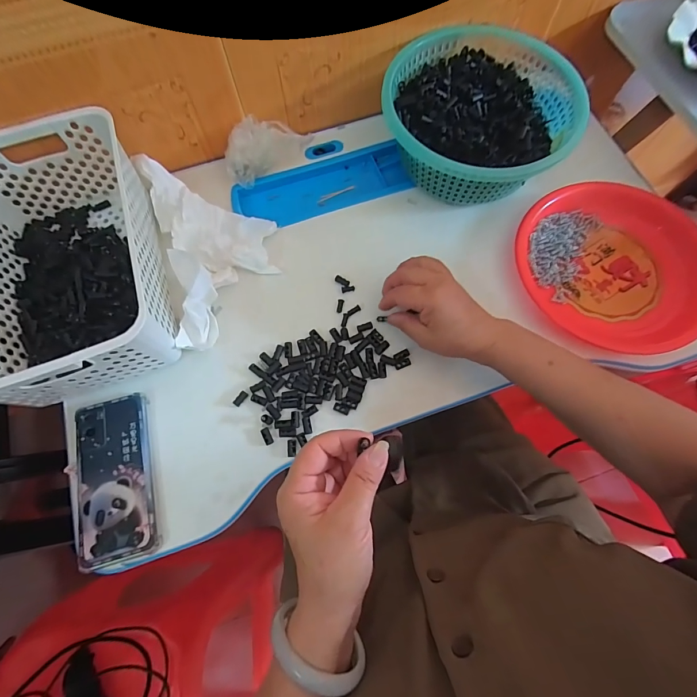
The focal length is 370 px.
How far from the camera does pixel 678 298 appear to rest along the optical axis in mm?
449

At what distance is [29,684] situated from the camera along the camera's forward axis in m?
0.485

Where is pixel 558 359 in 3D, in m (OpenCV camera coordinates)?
(0.198, 0.011, 0.347)

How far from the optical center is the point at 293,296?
46.4 centimetres

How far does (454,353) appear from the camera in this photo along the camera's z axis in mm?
381

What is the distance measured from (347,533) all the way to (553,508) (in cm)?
31.9

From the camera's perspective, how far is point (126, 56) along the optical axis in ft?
1.356

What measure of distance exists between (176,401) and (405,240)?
34.5cm

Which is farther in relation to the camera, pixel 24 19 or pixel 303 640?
pixel 24 19

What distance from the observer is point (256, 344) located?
1.439 ft

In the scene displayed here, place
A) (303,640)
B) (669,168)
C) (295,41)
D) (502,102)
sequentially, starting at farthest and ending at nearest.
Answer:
(669,168), (502,102), (295,41), (303,640)

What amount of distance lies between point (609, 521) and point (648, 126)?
26.01 inches

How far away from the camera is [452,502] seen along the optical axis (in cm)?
44.7

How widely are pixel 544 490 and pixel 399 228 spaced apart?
1.241 feet

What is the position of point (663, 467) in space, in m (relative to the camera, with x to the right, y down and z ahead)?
(0.255, 0.097, 0.298)

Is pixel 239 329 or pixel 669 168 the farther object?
pixel 669 168

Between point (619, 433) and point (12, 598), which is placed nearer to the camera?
point (619, 433)

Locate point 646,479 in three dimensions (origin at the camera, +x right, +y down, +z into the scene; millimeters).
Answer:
(252, 111, 311)

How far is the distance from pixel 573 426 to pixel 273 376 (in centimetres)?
31.3

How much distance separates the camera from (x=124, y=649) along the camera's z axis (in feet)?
1.648

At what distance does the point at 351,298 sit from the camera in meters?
0.459

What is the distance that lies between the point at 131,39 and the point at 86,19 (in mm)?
41

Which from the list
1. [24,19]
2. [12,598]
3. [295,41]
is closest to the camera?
[24,19]
